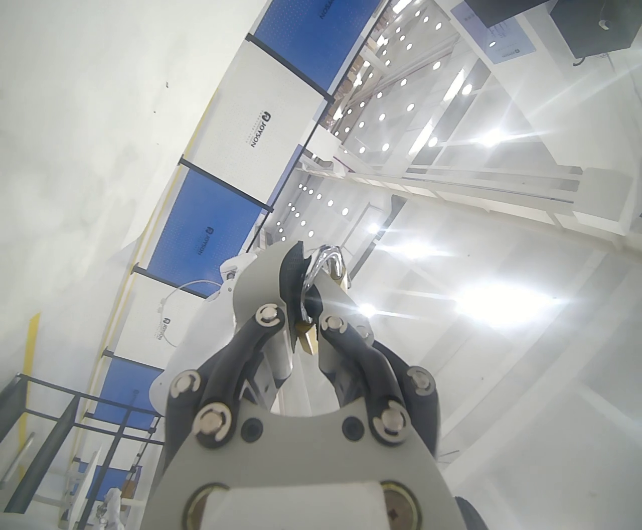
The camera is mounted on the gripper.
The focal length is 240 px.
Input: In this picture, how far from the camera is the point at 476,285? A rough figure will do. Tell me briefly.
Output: Approximately 4.6 meters.
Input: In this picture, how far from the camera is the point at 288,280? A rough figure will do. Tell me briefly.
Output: Approximately 0.1 meters.
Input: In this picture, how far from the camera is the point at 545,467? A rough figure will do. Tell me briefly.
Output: Approximately 3.7 meters.
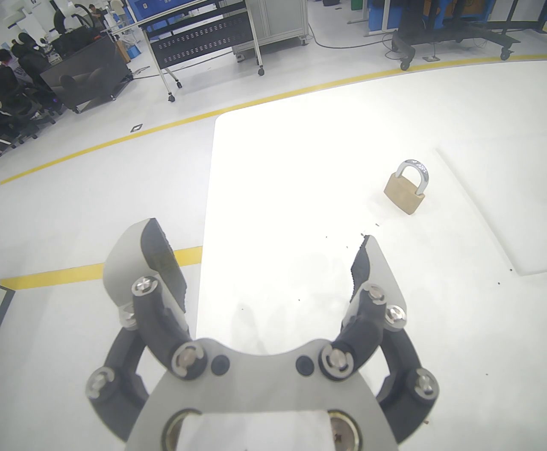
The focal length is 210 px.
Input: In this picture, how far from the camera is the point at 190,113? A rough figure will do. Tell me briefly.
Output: Approximately 2.1 meters.
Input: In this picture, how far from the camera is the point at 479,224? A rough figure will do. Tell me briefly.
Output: Approximately 0.2 meters.
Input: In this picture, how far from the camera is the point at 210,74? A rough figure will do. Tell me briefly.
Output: Approximately 2.6 meters.
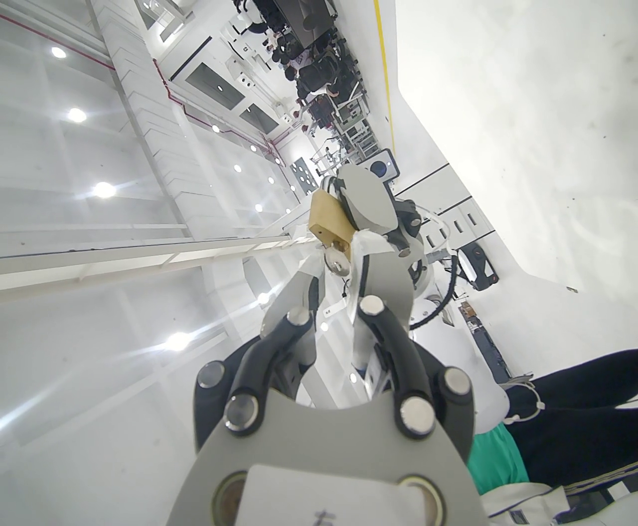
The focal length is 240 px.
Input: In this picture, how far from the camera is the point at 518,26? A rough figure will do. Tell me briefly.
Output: Approximately 0.2 meters.
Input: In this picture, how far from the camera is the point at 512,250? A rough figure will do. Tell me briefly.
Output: Approximately 0.6 meters.
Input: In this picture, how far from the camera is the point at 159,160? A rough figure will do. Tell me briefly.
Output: Approximately 3.9 meters.
